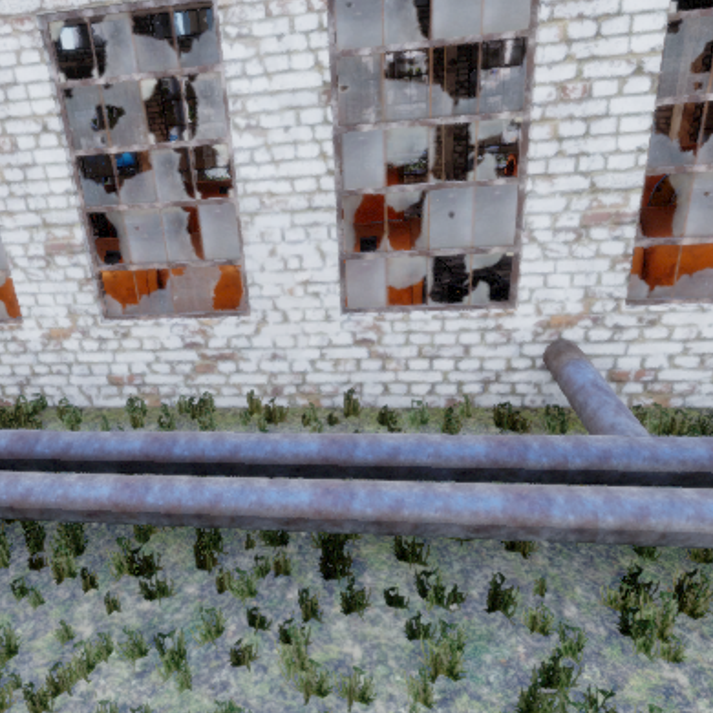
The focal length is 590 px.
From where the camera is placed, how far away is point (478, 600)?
22.5ft

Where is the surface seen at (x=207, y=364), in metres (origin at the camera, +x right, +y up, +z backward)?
(-2.85, -0.14, -10.70)

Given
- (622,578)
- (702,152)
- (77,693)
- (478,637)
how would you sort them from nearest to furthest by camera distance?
(77,693) < (478,637) < (622,578) < (702,152)

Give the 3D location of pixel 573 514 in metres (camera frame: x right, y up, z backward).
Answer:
(2.13, -1.60, -6.41)

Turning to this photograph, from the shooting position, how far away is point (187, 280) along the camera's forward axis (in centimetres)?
1304

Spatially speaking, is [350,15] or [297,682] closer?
[297,682]

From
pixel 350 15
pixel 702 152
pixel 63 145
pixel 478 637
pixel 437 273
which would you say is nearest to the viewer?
pixel 478 637

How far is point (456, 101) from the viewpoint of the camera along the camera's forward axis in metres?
25.7

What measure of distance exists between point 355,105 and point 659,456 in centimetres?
2233

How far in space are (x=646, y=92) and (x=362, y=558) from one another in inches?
294

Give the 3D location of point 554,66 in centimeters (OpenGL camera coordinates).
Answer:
(270, 409, -869)

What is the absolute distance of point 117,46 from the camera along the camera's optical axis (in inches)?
971

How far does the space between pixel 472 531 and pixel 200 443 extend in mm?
3499

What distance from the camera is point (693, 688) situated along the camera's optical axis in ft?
19.7

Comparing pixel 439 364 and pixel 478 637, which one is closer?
pixel 478 637

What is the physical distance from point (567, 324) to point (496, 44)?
127 feet

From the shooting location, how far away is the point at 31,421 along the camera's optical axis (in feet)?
32.7

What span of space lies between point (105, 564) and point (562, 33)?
9.45 m

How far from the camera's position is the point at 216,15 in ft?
27.9

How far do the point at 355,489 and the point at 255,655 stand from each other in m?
2.00

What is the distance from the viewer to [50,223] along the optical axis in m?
9.65

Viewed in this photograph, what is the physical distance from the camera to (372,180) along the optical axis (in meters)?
22.9

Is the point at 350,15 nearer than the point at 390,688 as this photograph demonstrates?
No
